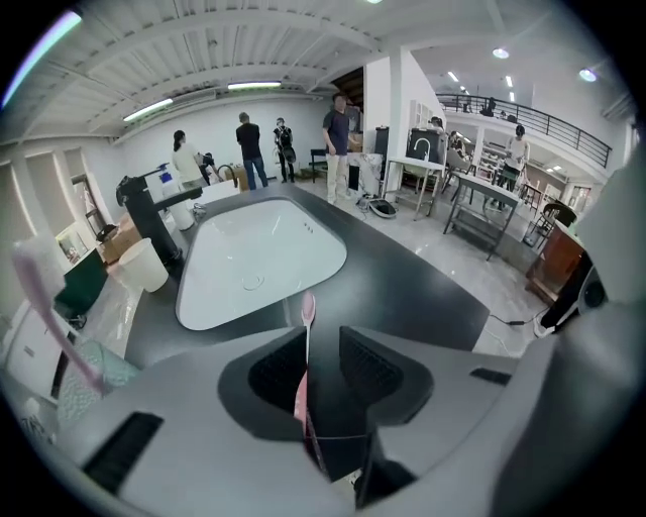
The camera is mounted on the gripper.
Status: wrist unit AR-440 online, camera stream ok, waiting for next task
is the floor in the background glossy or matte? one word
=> Glossy
Work out how far the black sink counter at (414, 288) is from the camera's viewpoint. I need it in cm. Use a full sentence.
=> The camera's distance to the black sink counter at (414, 288) comes out to 19.3 cm.
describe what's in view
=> A gripper holds a pink toothbrush in front of a white sink set in a dark counter, with several people standing around a large white room behind it.
What is the true 3D distance from the black sink counter at (414, 288) to pixel (417, 193) in cm? Use a full sentence.
=> The real-world distance between the black sink counter at (414, 288) and pixel (417, 193) is approximately 248.7 cm.
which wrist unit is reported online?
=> The wrist unit online is AR-440.
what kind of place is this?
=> large indoor workspace with a balcony
